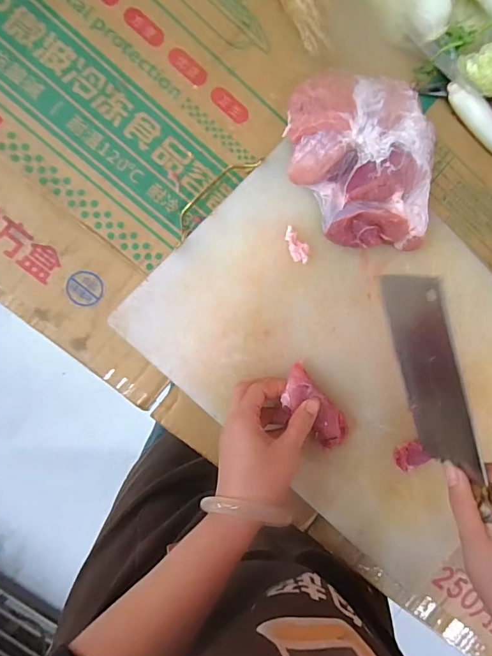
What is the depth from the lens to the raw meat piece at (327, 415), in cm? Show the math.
Edge pixels: (287, 378), (341, 442)
Real size parallel to the image plane ≈ 8.2 cm
Size in pixels = √((341 − 287)² + (442 − 378)²) = 84 px
Focal length ≈ 420 px
Distance from the camera = focal length × real size ÷ size in pixels = 420 × 8.2 ÷ 84 = 41.0 cm
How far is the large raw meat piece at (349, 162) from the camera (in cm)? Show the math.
Edge pixels: (358, 76), (358, 247)
Real size parallel to the image plane ≈ 16.5 cm
Size in pixels = 247 − 76 = 171 px
Distance from the camera = focal length × real size ÷ size in pixels = 420 × 16.5 ÷ 171 = 40.5 cm
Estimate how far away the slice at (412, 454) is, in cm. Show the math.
Edge pixels: (395, 464), (423, 448)
Real size parallel to the image plane ≈ 3.4 cm
Size in pixels = √((423 − 395)² + (464 − 448)²) = 32 px
Distance from the camera = focal length × real size ÷ size in pixels = 420 × 3.4 ÷ 32 = 44.6 cm
